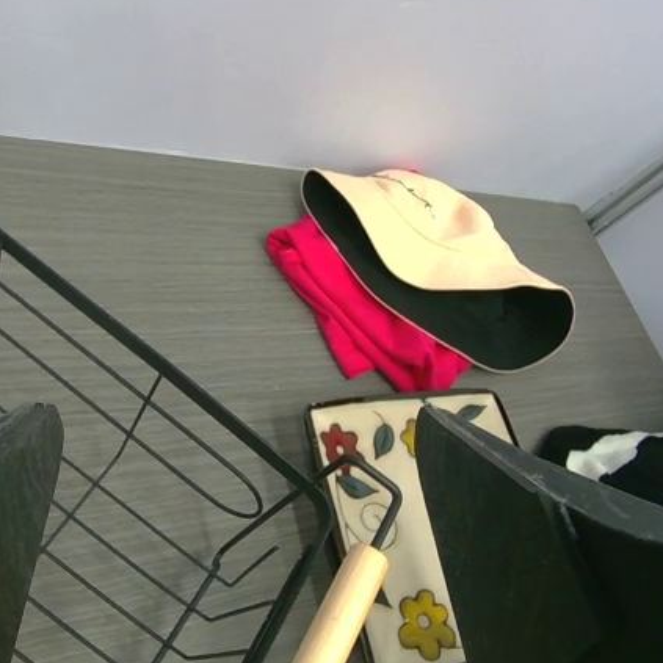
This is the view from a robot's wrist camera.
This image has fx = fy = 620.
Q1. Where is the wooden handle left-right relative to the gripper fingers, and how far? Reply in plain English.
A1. Compared with the fingertips, the wooden handle sits off to the side by 3.0cm right.

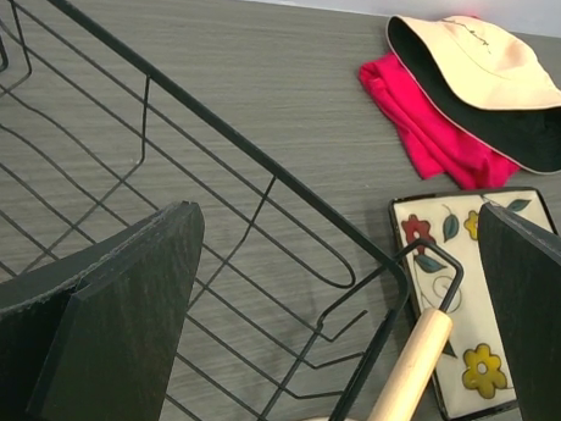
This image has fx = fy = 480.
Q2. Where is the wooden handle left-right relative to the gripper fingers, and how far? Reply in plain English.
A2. Compared with the fingertips, the wooden handle sits off to the side by 2.7cm right.

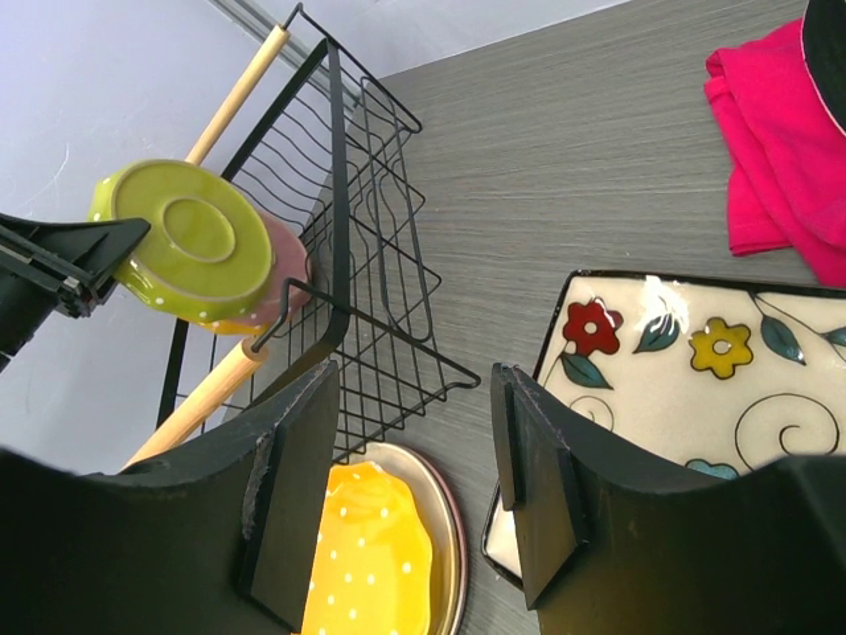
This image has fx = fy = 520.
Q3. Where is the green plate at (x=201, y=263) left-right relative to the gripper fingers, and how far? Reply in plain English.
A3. Compared with the fingertips, the green plate sits off to the side by 22.2cm left.

